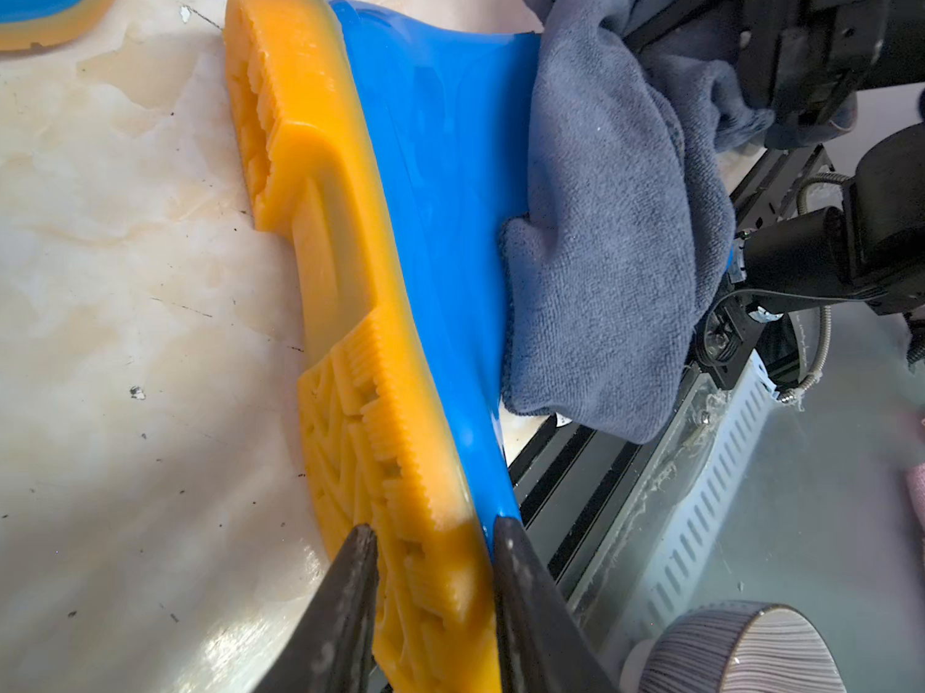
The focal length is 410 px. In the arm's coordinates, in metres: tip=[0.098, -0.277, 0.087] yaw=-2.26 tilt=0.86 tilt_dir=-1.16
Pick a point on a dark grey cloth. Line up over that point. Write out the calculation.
Dark grey cloth: at (617, 248)
Where the gripper would land: (427, 549)
Gap right in the image ≈ 0.091 m
Gap up in the image ≈ 0.092 m
Image right, in the arm's axes = (cos(yaw), sin(yaw)) = (cos(-2.26), sin(-2.26)) = (-0.636, -0.772)
Image up, in the arm's axes = (-sin(yaw), cos(yaw)) = (0.772, -0.636)
Move = gap right * image right + gap up * image up = 0.091 * (-0.636, -0.772) + 0.092 * (0.772, -0.636) = (0.013, -0.129) m
Target = tip + move = (0.098, -0.277) + (0.013, -0.129) = (0.111, -0.406) m
Distance to move = sqrt(0.013^2 + (-0.129)^2) = 0.130 m
Lined up to begin with (within 0.02 m)? 0.130 >= 0.02, so no
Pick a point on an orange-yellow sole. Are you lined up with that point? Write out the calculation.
Orange-yellow sole: at (379, 446)
Where the gripper would land: (427, 549)
Gap right in the image ≈ -0.009 m
Gap up in the image ≈ 0.021 m
Image right, in the arm's axes = (cos(yaw), sin(yaw)) = (cos(-2.26), sin(-2.26)) = (-0.636, -0.772)
Image up, in the arm's axes = (-sin(yaw), cos(yaw)) = (0.772, -0.636)
Move = gap right * image right + gap up * image up = -0.009 * (-0.636, -0.772) + 0.021 * (0.772, -0.636) = (0.022, -0.006) m
Target = tip + move = (0.098, -0.277) + (0.022, -0.006) = (0.120, -0.283) m
Distance to move = sqrt(0.022^2 + (-0.006)^2) = 0.023 m
Lined up (within 0.02 m)? 0.023 >= 0.02, so no
